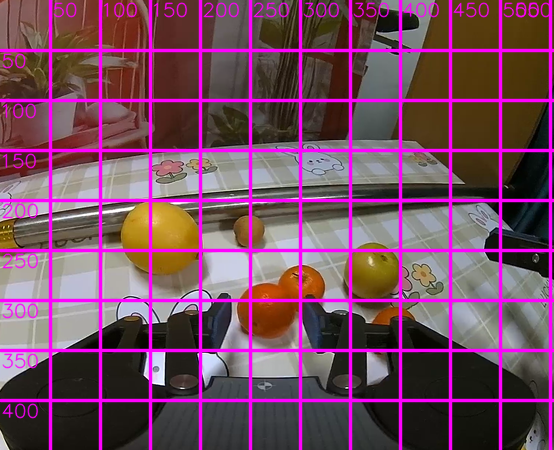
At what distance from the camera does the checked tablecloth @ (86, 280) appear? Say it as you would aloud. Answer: One hundred seventy-nine millimetres
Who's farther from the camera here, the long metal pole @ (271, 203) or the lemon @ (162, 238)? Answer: The long metal pole
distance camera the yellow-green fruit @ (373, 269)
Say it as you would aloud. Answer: One hundred ninety-four millimetres
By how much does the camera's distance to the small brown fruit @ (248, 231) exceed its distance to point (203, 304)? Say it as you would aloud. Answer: Thirty-seven millimetres
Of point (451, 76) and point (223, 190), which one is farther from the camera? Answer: Point (451, 76)
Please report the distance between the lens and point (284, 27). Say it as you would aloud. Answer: Four hundred forty-seven millimetres
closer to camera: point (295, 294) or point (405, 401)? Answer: Point (405, 401)
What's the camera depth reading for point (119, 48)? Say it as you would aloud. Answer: Three hundred thirty-nine millimetres
